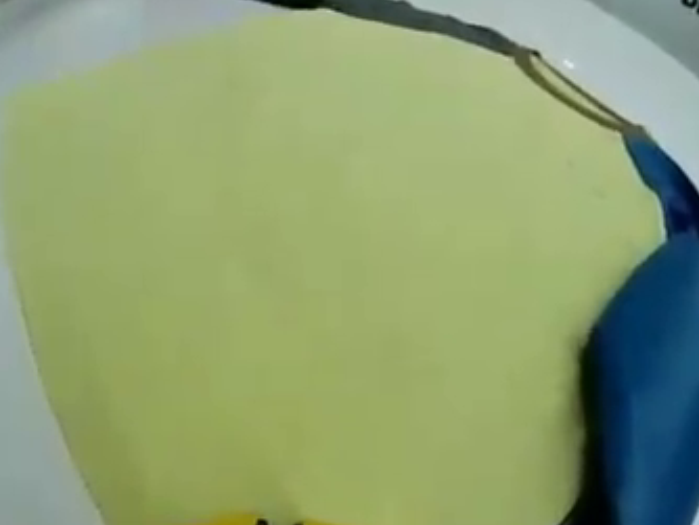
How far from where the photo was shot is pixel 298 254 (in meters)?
0.175

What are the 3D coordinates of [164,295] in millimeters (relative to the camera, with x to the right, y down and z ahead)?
(-68, 12, 154)

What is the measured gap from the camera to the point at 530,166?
0.243 metres

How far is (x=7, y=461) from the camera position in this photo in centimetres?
10.4

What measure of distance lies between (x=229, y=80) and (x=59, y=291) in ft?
0.566

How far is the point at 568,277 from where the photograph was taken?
19.3 centimetres

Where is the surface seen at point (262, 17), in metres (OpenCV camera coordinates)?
(-0.065, -0.214, 0.336)

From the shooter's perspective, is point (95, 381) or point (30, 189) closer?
point (95, 381)

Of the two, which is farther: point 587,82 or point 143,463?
point 587,82

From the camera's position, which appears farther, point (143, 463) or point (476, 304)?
point (476, 304)

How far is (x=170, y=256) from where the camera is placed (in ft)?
0.543

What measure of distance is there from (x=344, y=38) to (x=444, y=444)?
299 millimetres

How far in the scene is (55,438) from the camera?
0.113 meters

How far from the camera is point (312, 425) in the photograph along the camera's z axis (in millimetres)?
133

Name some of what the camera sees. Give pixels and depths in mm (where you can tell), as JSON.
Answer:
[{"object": "yellow panel", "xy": [333, 258], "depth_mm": 177}, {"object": "blue sleeve", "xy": [656, 423]}]

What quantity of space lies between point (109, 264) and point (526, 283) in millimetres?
175

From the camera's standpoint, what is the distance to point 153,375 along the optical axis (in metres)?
0.134

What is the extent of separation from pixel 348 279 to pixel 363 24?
10.85 inches
